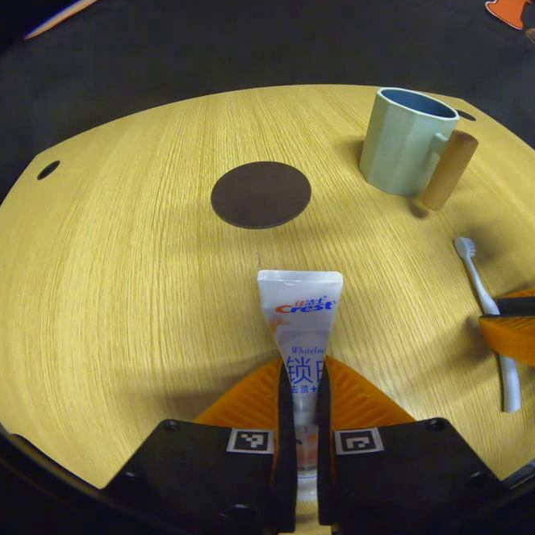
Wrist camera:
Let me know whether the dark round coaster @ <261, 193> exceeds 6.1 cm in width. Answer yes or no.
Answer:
yes
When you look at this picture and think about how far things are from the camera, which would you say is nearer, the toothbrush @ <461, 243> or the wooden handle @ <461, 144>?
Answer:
Pretty sure it's the wooden handle.
